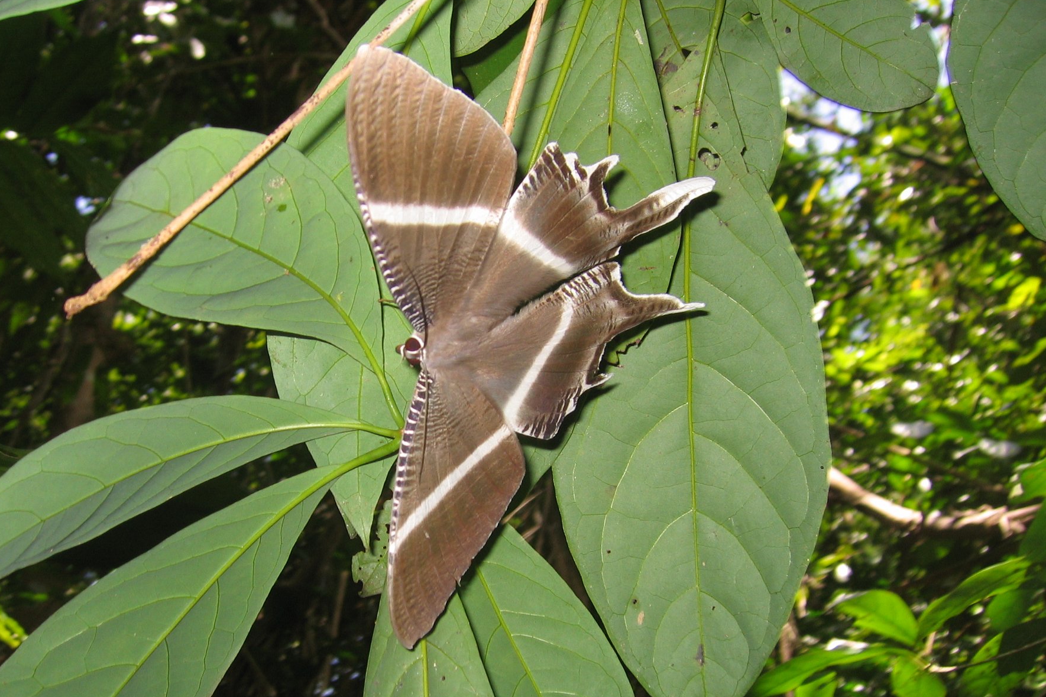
**Question:** Could you estimate how far the brown moth is from the camera? In cm, please.
**Answer:** 22.5 cm

**Question:** Tell me the distance from the viewpoint to the large green leaf at (705, 448). In cm, please.
**Answer:** 23.7 cm

